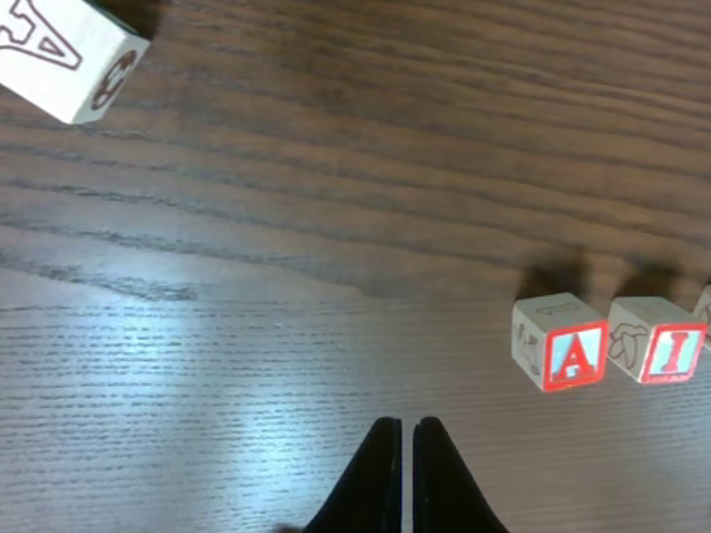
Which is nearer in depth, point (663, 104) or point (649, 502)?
point (663, 104)
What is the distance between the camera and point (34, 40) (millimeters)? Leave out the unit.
136
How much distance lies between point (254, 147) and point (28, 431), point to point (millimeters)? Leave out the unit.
141
